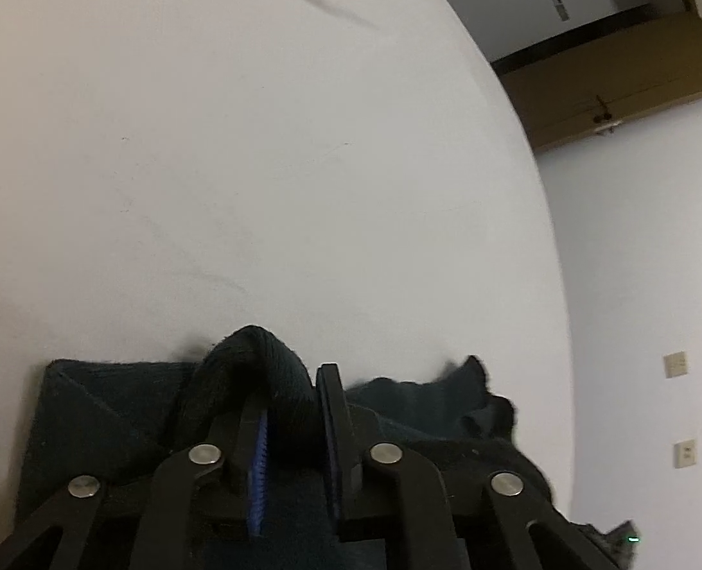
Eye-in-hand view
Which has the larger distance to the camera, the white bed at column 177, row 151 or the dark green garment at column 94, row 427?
The white bed
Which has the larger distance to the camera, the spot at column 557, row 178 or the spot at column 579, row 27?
The spot at column 579, row 27
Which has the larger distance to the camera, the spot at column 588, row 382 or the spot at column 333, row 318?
The spot at column 588, row 382
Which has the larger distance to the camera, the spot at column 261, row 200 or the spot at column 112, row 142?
The spot at column 261, row 200
